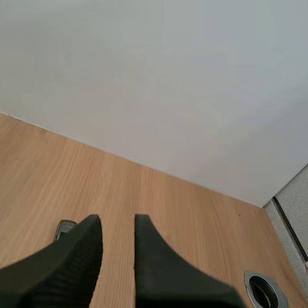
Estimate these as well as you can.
From the camera, how far is the point at (63, 146) (m)? Answer in a sentence.
The range from the camera to the point at (63, 146) is 0.480 meters.
Determine whether the point at (237, 35) or the point at (275, 231) is closer to the camera. Answer in a sentence.
Of the point at (237, 35) and the point at (275, 231), the camera is closer to the point at (237, 35).
depth from camera for the point at (201, 28)
Use m. Answer in a sentence.
In camera coordinates, the point at (201, 28) has a depth of 0.385 meters.
How far away from the viewer does the point at (273, 53) sit (m)? Answer in a sentence.
The image puts the point at (273, 53) at a depth of 0.408 meters.
Estimate the camera's range to the point at (5, 20). Use m. Answer in a sentence.
The image puts the point at (5, 20) at a depth of 0.377 meters.
The point at (5, 20) and the point at (273, 53): distance (m)? Answer in a sentence.
As the crow flies, the point at (5, 20) to the point at (273, 53) is 0.427 meters.
How far does the point at (237, 35) sit from the point at (275, 231) (m)? Answer in a sentence.
The actual distance between the point at (275, 231) and the point at (237, 35) is close to 0.436 meters.
How far off is the point at (291, 213) from the point at (63, 146) (m)? Answer in a sentence.
A straight line from the point at (63, 146) to the point at (291, 213) would be 0.511 meters long.
